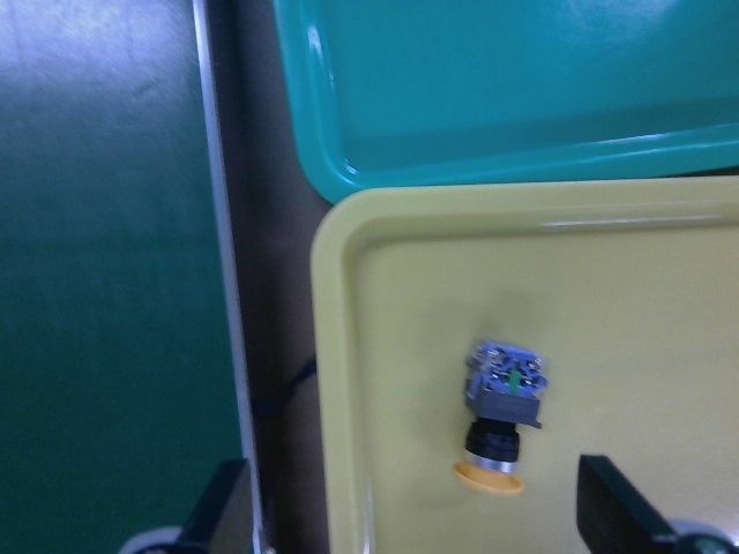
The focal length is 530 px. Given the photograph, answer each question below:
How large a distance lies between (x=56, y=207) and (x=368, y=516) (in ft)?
0.72

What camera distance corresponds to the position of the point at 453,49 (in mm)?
289

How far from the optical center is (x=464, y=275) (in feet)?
0.98

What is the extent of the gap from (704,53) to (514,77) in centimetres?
11.4

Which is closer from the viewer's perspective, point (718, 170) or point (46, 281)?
point (46, 281)

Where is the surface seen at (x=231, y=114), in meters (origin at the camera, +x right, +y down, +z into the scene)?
(-0.076, -0.083, 0.281)

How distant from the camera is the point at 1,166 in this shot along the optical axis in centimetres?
20.3

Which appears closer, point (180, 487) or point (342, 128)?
point (180, 487)

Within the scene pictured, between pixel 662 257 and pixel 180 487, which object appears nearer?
pixel 180 487

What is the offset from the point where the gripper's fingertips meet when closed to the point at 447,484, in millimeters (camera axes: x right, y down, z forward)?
(30, 62, 148)

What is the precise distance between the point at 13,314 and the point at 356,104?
186 mm

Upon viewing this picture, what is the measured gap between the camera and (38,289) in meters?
0.21

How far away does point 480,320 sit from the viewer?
0.988 feet

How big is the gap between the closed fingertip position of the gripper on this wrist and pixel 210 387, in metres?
0.10

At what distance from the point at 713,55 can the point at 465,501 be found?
0.29 metres

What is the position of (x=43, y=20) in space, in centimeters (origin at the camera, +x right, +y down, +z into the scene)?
(-12.7, -9.7, 20.2)

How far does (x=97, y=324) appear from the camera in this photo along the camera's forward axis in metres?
0.21

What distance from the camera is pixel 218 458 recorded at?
22.0 cm

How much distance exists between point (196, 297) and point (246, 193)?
0.286 ft

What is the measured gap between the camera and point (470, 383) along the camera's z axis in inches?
11.56

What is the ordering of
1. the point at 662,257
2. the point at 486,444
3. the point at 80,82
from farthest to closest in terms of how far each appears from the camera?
1. the point at 662,257
2. the point at 486,444
3. the point at 80,82

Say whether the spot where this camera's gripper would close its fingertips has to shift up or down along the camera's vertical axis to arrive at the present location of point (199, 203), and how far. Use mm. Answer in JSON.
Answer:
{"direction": "up", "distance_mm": 88}

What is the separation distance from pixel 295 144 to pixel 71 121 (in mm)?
110

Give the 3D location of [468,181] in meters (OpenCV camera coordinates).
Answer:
(0.047, -0.047, 0.274)

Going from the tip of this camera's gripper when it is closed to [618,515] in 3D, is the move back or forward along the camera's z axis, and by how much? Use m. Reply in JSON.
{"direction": "back", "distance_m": 0.038}

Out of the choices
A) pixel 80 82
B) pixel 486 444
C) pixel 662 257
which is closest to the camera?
pixel 80 82

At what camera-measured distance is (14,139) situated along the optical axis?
203 mm
